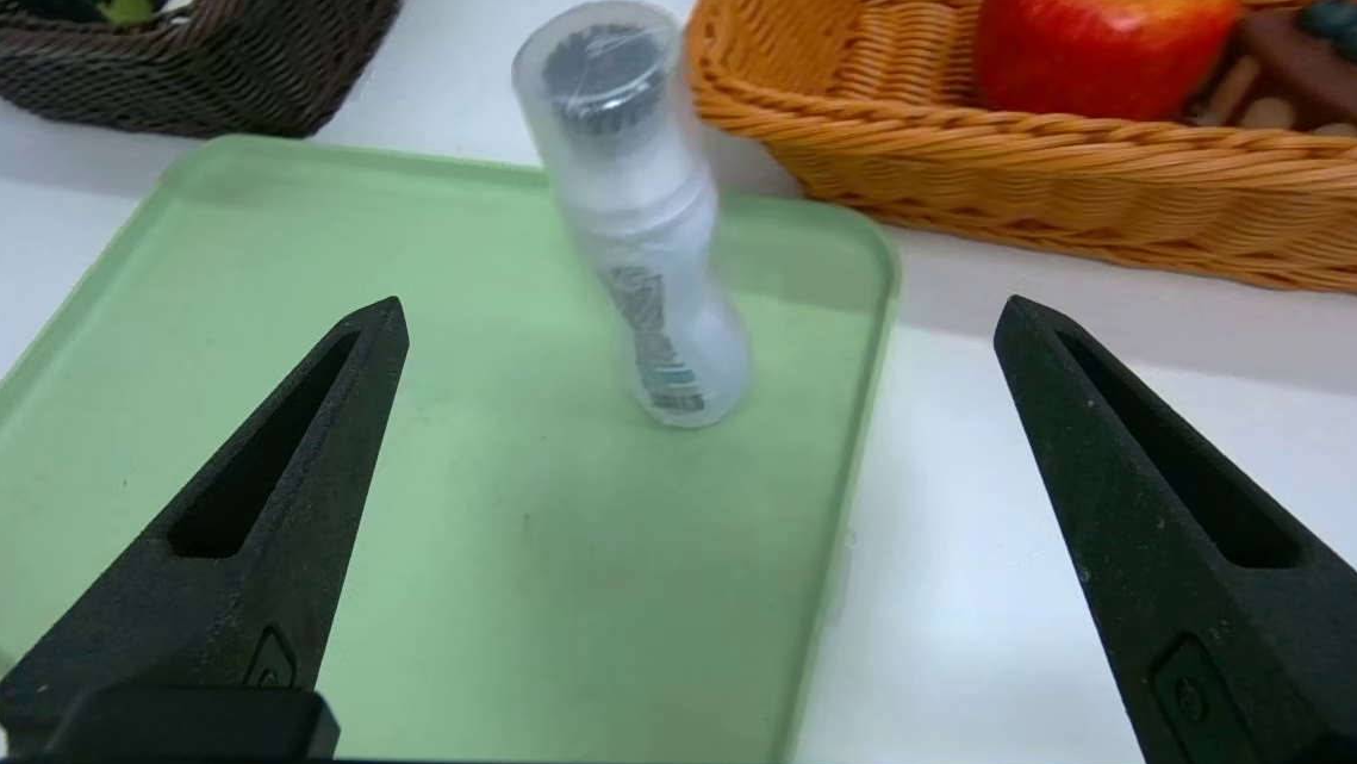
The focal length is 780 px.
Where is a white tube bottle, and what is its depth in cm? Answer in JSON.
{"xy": [602, 86], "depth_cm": 16.6}
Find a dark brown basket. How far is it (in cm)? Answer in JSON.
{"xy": [241, 62], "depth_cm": 36.0}
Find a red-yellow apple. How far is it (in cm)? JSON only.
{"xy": [1109, 8], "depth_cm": 24.6}
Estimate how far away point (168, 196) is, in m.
0.414
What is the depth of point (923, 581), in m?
0.244
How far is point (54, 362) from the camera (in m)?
0.373
